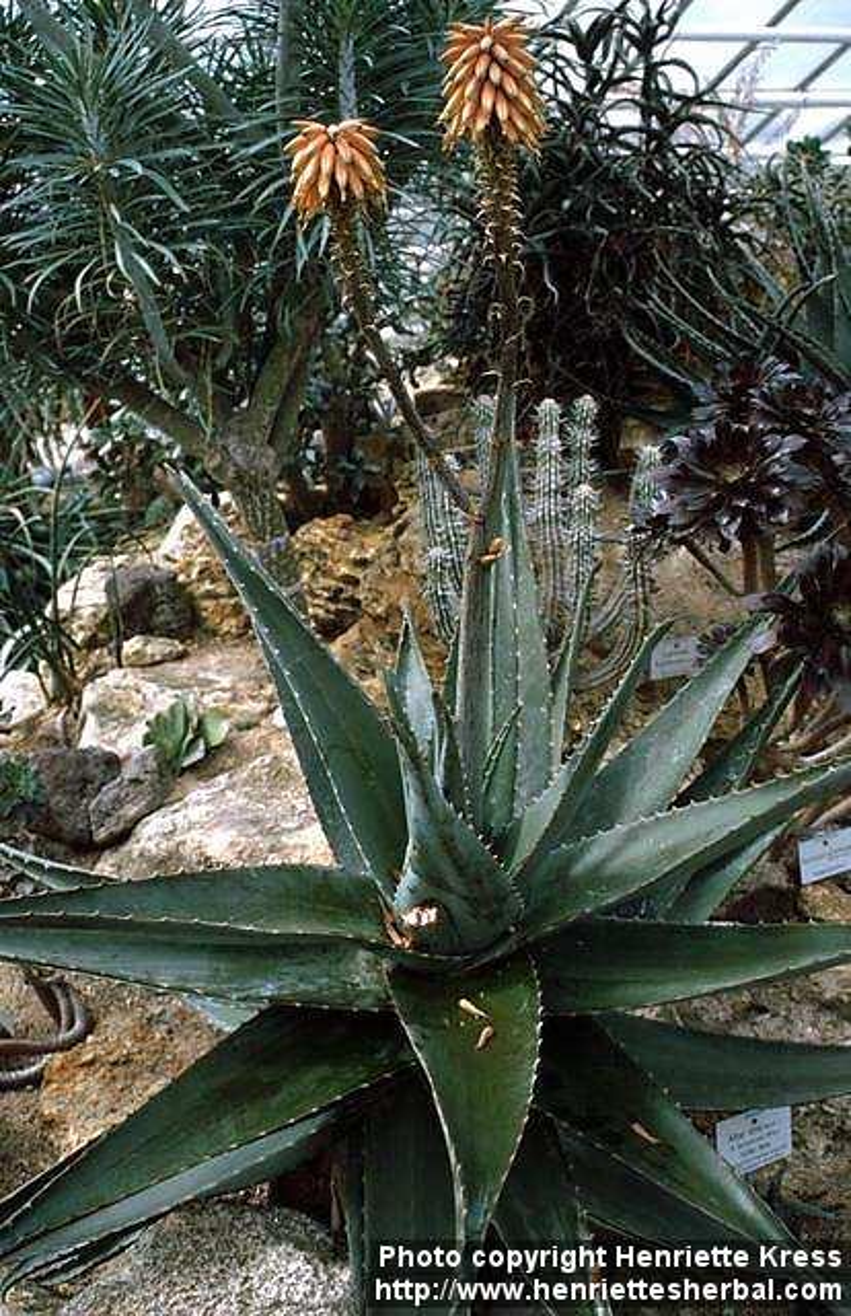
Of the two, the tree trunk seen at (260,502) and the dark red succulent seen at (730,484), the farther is the tree trunk.
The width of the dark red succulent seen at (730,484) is 0.21 m.
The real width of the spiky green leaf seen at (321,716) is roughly 0.09 m.
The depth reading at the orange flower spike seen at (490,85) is 1.71 m.
